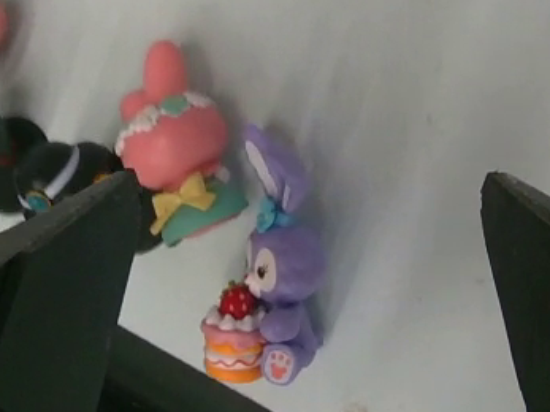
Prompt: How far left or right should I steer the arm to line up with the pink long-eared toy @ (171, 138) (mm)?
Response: left: 52 mm

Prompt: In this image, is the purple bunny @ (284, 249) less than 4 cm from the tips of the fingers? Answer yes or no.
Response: no

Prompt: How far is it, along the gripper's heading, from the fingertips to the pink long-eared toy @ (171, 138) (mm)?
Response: 59 mm

